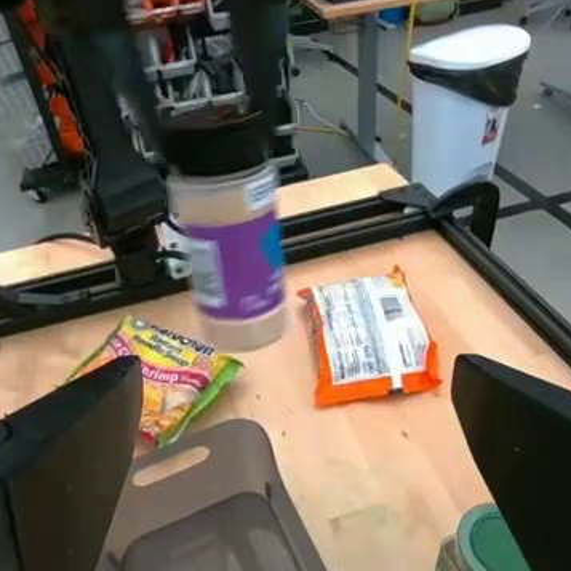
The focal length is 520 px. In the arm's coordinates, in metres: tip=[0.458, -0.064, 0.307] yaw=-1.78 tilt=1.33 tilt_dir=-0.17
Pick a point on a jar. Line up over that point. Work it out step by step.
Jar: at (235, 258)
Where the gripper would land: below the picture
Gap right in the picture ~ -0.023 m
Gap up in the picture ~ 0.121 m
Picture right, in the arm's axes = (cos(yaw), sin(yaw)) = (cos(-1.78), sin(-1.78)) = (-0.208, -0.978)
Picture up, in the arm's axes = (-sin(yaw), cos(yaw)) = (0.978, -0.208)
Move = gap right * picture right + gap up * picture up = -0.023 * (-0.208, -0.978) + 0.121 * (0.978, -0.208) = (0.123, -0.003) m
New position = tip + move = (0.458, -0.064) + (0.123, -0.003) = (0.581, -0.067) m
Distance to move = sqrt(0.123**2 + (-0.003)**2) = 0.123 m
Lined up before moving (within 0.02 m)? 0.123 >= 0.02, so no
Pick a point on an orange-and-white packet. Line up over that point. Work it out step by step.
Orange-and-white packet: at (373, 335)
Where the gripper would land: below the picture
Gap right in the picture ~ 0.071 m
Gap up in the picture ~ 0.292 m
Picture right, in the arm's axes = (cos(yaw), sin(yaw)) = (cos(-1.78), sin(-1.78)) = (-0.208, -0.978)
Picture up, in the arm's axes = (-sin(yaw), cos(yaw)) = (0.978, -0.208)
Move = gap right * picture right + gap up * picture up = 0.071 * (-0.208, -0.978) + 0.292 * (0.978, -0.208) = (0.271, -0.130) m
New position = tip + move = (0.458, -0.064) + (0.271, -0.130) = (0.729, -0.194) m
Distance to move = sqrt(0.271**2 + (-0.130)**2) = 0.301 m
Lined up before moving (within 0.02 m)? 0.301 >= 0.02, so no
